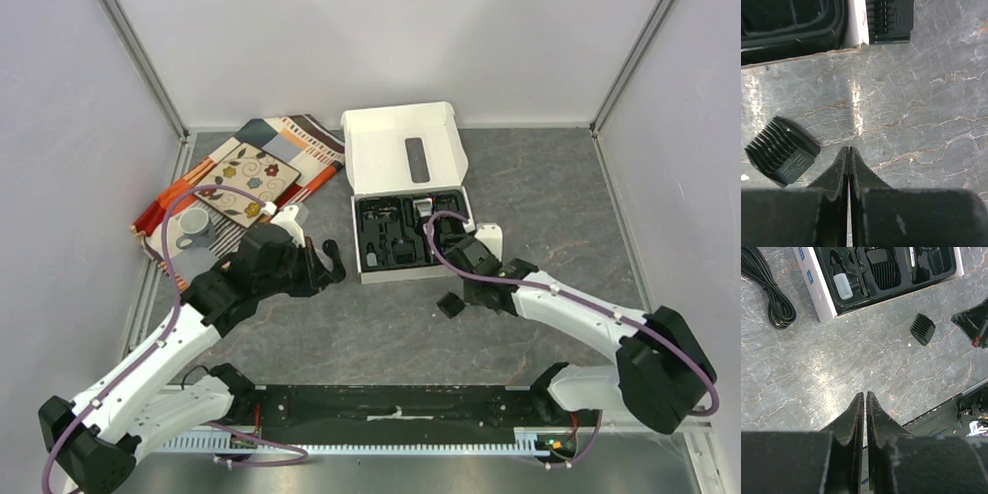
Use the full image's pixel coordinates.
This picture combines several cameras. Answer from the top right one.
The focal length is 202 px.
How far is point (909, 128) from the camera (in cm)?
18.9
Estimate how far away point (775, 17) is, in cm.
11.9
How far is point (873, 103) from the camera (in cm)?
17.9
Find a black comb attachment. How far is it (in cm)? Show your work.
Location: (782, 150)
Edges: (760, 131), (804, 172)
Size in the image = √((804 − 760)² + (172 − 131)²) = 60 px
Real size ≈ 5.1 cm
Distance from the camera = focal length × real size ÷ size in the image = 202 × 5.1 ÷ 60 = 17.2 cm
